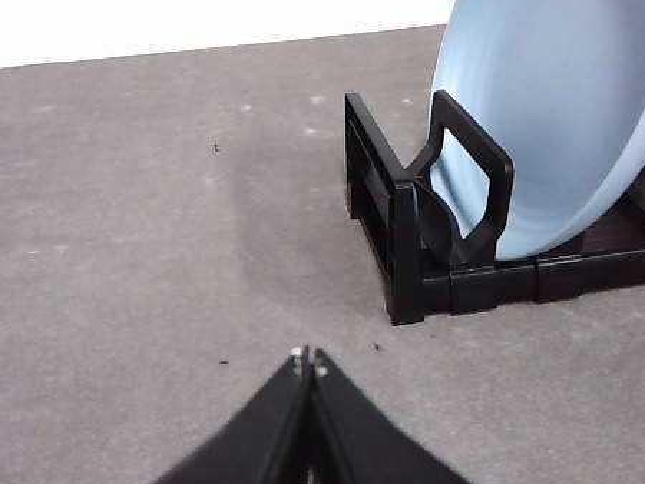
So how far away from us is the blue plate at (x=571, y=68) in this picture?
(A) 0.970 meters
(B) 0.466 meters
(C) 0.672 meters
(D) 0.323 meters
D
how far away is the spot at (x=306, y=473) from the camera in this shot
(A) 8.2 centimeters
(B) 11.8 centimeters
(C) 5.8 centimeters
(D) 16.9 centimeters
B
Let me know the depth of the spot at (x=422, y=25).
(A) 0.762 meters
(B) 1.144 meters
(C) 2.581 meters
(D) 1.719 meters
A
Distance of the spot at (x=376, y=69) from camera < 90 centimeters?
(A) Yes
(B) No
A
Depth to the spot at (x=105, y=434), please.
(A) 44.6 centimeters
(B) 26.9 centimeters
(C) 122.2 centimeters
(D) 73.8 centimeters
B
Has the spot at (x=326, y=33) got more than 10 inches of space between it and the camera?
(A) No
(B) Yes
B
